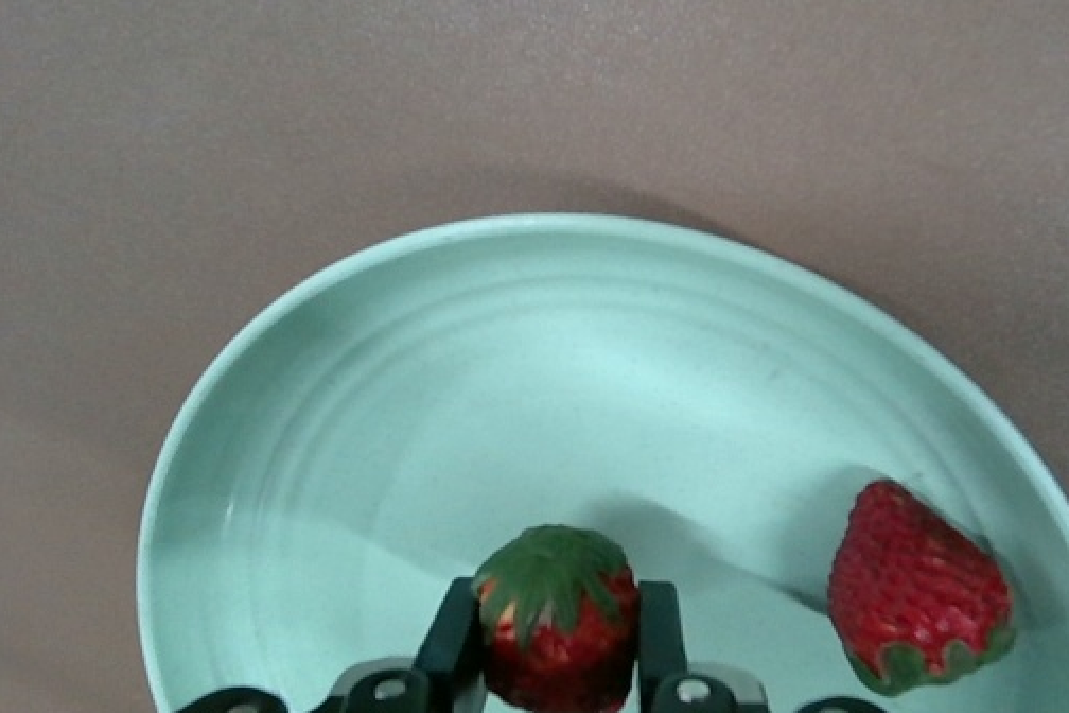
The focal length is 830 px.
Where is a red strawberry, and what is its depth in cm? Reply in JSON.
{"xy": [919, 599], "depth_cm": 14.0}
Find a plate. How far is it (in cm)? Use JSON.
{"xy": [660, 387], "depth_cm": 16.5}
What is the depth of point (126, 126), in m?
0.180
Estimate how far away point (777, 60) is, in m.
0.149
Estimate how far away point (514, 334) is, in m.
0.167
